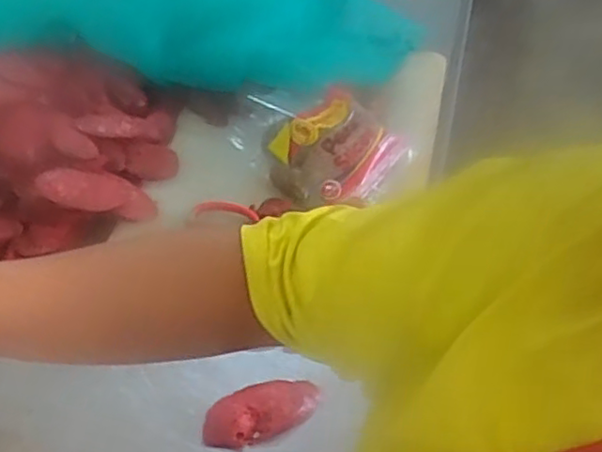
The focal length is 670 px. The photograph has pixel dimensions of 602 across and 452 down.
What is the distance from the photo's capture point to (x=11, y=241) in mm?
643

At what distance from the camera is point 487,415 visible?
10.39 inches

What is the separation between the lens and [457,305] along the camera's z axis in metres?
0.295

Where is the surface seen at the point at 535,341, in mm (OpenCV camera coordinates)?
(87, 43, 249)

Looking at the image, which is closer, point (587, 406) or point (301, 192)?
point (587, 406)

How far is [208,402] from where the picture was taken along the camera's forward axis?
0.559m

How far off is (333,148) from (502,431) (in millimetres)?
472

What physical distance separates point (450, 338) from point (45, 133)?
489 mm

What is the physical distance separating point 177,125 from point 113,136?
0.082 meters

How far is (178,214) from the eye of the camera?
68.3 cm

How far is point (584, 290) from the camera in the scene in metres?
0.240

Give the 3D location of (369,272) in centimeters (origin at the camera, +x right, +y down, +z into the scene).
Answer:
(3.3, 2.2, 31.8)

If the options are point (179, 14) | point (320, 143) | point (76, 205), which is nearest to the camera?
point (76, 205)

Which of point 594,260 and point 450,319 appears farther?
point 450,319

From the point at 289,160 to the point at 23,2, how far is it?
0.603 meters

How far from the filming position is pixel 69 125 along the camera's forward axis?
26.74 inches

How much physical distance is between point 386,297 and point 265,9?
88.4 cm

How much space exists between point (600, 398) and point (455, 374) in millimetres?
61

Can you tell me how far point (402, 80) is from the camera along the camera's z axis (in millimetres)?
871

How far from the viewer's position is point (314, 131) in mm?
702

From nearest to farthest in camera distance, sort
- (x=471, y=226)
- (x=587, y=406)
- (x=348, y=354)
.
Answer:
(x=587, y=406) < (x=471, y=226) < (x=348, y=354)

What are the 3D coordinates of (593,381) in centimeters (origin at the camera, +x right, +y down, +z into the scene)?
(9.9, 5.3, 23.1)

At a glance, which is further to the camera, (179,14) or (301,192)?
(179,14)
